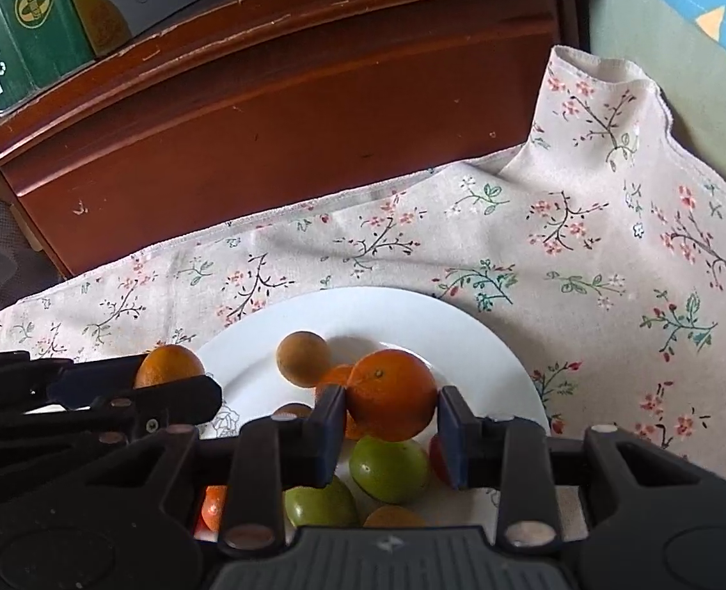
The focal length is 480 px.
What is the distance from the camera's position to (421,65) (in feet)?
0.885

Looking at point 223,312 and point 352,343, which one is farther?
point 223,312

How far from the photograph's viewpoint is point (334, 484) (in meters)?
0.178

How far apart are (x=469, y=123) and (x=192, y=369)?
0.234 metres

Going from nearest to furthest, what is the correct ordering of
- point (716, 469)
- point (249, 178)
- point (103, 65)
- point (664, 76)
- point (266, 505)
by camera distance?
point (266, 505) → point (716, 469) → point (664, 76) → point (103, 65) → point (249, 178)

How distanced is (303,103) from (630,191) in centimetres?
20.7

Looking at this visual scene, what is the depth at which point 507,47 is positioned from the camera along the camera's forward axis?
259mm

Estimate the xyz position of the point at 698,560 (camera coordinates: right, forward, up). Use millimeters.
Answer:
(43, 43, -35)

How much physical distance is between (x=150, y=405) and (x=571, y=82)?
24.5cm

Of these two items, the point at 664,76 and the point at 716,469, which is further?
the point at 664,76

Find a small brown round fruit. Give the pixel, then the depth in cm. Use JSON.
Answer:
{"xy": [303, 359], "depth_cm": 22.8}

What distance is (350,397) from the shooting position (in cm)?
14.1

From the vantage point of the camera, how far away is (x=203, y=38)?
234mm

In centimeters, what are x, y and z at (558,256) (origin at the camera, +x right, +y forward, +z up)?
(11.3, 26.0, 2.2)

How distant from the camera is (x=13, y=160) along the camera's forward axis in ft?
0.950

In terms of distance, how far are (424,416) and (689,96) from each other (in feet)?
0.617

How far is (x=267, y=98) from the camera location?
28.1cm

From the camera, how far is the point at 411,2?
22.9 cm

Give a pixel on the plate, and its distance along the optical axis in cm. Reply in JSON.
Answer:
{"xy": [369, 305], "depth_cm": 25.6}
